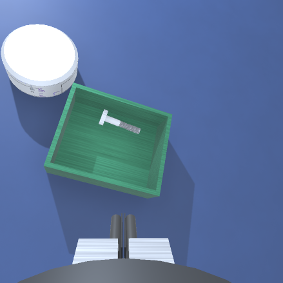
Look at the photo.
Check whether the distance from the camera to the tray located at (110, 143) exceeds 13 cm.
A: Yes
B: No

A

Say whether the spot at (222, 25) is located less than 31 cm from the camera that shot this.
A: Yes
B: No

B

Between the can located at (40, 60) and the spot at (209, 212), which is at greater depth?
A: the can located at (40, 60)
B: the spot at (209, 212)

B

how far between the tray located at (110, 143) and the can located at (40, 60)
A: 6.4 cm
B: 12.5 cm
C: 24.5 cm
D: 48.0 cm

B

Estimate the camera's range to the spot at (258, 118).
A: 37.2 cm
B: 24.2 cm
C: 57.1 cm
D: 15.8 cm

A

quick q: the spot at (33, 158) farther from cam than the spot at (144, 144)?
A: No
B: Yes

A

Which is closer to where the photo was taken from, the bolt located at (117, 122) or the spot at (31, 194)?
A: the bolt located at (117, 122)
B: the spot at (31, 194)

B

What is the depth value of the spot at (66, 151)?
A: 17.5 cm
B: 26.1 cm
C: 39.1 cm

B

